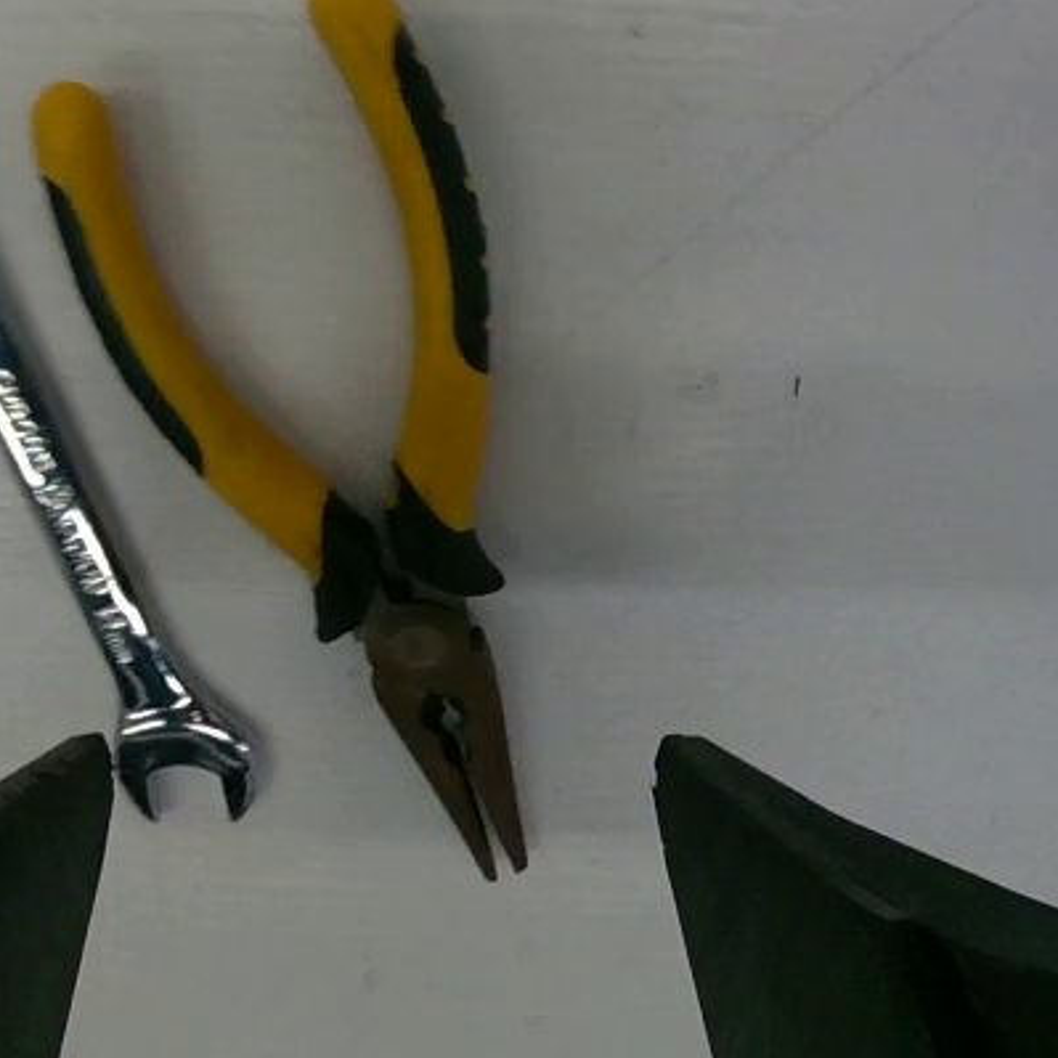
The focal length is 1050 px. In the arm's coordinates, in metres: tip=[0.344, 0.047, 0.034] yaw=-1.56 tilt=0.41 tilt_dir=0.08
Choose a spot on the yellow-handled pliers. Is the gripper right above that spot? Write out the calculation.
Yellow-handled pliers: at (393, 589)
Spot straight below the gripper: (387, 639)
Gap right in the picture ≈ 0.001 m
Gap up in the picture ≈ 0.009 m
Picture right, in the arm's axes = (cos(yaw), sin(yaw)) = (cos(-1.56), sin(-1.56)) = (0.011, -1.000)
Picture up, in the arm's axes = (-sin(yaw), cos(yaw)) = (1.000, 0.011)
Move = gap right × picture right + gap up × picture up = 0.001 × (0.011, -1.000) + 0.009 × (1.000, 0.011) = (0.009, -0.001) m
New position = tip + move = (0.344, 0.047) + (0.009, -0.001) = (0.353, 0.046) m
Distance to move = √(0.009² + (-0.001)²) = 0.009 m
Lined up (within 0.02 m)? 0.009 < 0.02, so yes
